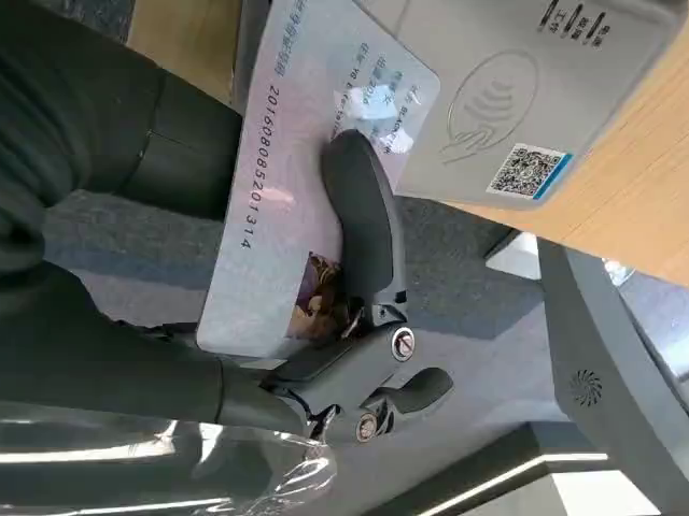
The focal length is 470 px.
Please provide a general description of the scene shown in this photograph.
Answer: A dark grey robotic gripper holds a printed card beside a pale device that bears a contactless symbol and a QR code. The device rests at the edge of a light wood-toned surface, and a grey floor is visible below. Clear plastic film appears in the lower left.
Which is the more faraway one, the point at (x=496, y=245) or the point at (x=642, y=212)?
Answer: the point at (x=496, y=245)
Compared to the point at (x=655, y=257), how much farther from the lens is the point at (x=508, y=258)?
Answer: about 118.7 centimetres
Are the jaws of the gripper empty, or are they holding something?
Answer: The jaws are holding something.
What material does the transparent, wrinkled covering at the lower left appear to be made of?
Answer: It appears to be made of clear plastic film.
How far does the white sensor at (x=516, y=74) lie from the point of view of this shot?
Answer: about 13.0 centimetres
